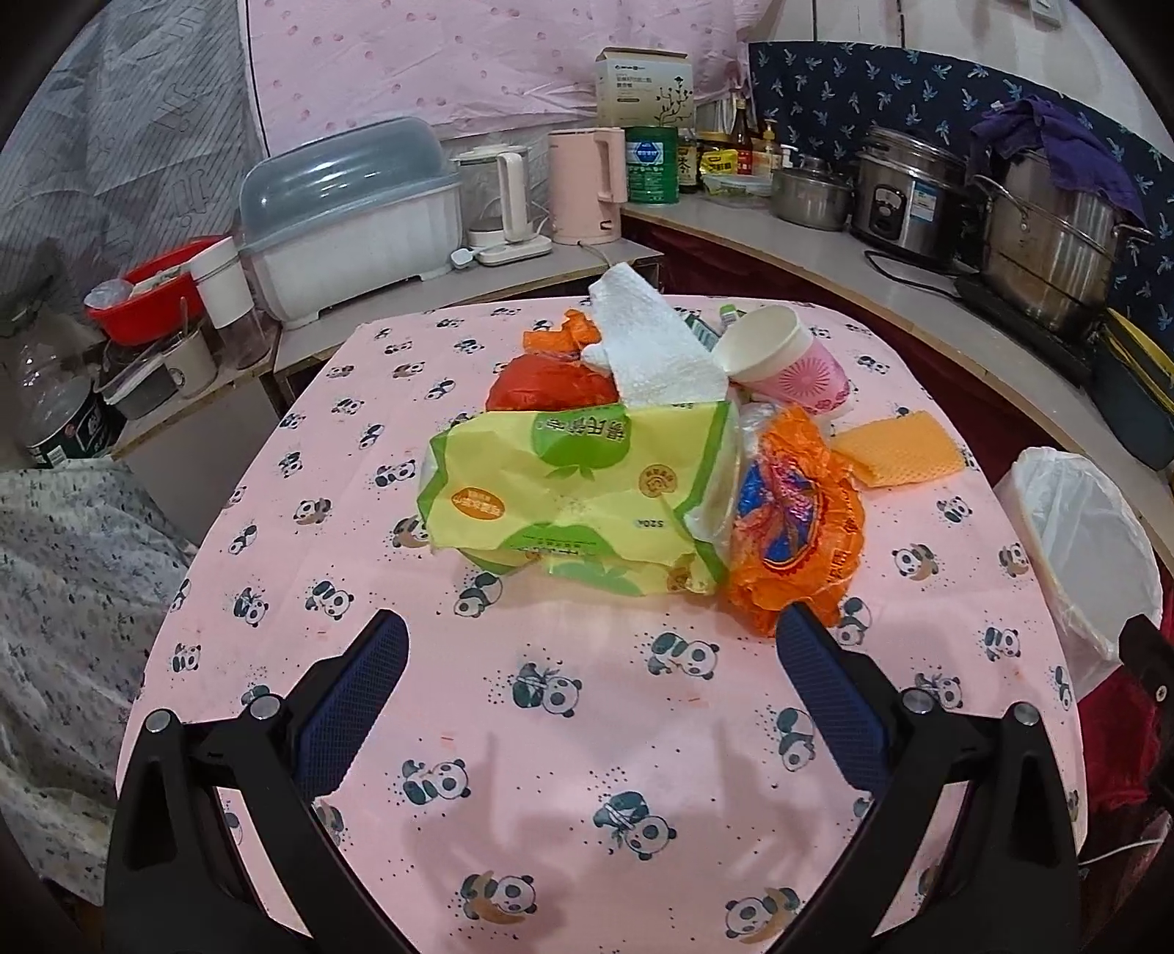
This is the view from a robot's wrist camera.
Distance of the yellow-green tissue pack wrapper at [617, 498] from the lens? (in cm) ~23.7 centimetres
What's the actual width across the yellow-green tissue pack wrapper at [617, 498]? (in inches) ~3.5 inches
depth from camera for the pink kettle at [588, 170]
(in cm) ~70.6 centimetres
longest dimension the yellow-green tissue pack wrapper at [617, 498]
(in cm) ~15.6 centimetres
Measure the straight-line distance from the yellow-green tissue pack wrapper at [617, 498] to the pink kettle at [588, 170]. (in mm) ~748 millimetres
